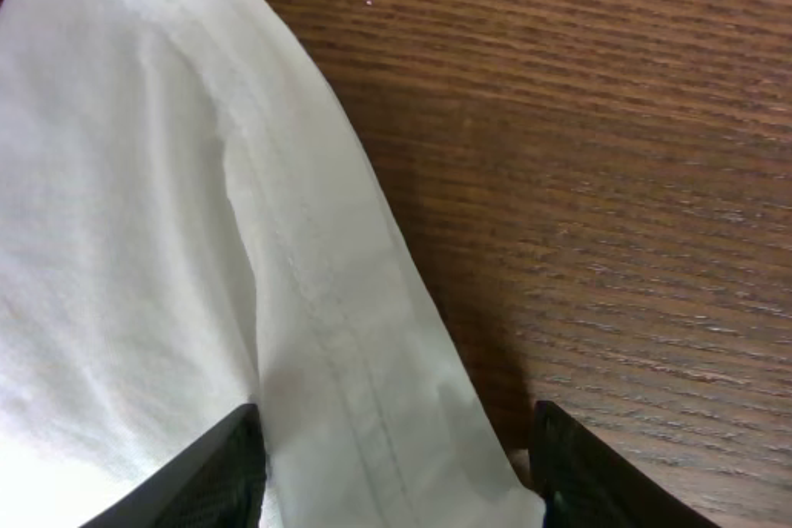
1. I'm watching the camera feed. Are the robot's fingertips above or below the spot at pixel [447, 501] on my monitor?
Above
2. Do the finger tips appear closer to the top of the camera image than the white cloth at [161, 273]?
No
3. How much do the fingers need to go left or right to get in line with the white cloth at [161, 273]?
Left by 0.048 metres
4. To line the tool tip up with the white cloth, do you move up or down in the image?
Up
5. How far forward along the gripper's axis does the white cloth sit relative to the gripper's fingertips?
Around 0.017 metres
